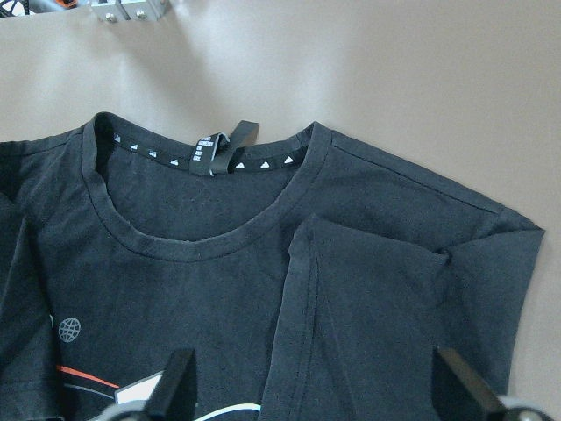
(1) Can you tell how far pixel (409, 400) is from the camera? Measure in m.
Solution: ~0.242m.
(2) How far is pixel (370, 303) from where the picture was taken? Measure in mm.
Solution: ~265mm.
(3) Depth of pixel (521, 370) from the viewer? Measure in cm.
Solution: ~24.5cm.
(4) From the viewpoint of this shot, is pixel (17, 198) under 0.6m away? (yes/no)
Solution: Yes.
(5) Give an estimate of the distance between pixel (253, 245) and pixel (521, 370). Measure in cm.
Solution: ~19.0cm.
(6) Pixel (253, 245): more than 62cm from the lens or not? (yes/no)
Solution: No.
